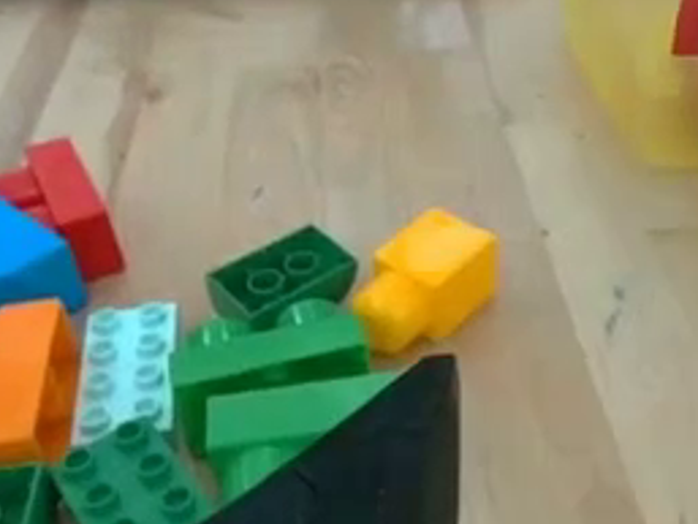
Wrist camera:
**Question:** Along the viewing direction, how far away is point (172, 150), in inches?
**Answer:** 18.1

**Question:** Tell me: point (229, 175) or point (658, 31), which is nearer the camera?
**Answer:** point (229, 175)

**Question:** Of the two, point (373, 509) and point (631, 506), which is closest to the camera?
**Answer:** point (373, 509)

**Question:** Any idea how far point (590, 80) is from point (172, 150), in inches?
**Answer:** 8.9

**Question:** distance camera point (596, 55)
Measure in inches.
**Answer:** 18.3

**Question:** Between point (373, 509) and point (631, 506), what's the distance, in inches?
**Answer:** 9.2

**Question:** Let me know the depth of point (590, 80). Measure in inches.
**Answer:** 19.1

